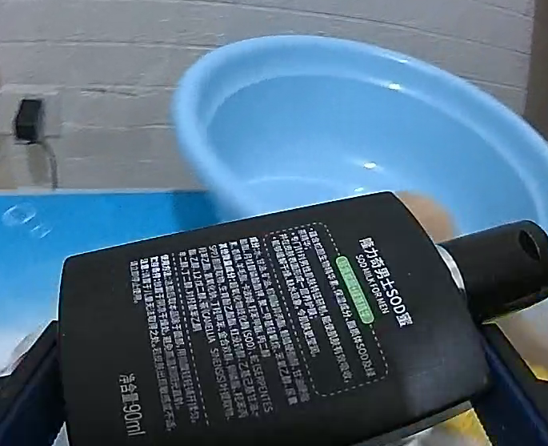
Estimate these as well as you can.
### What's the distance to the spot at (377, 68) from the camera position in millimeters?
370

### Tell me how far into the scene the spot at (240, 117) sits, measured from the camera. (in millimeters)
327

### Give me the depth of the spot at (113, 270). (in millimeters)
108

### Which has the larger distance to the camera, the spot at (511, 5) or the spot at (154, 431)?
spot at (511, 5)

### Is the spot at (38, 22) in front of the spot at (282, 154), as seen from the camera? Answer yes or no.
No.

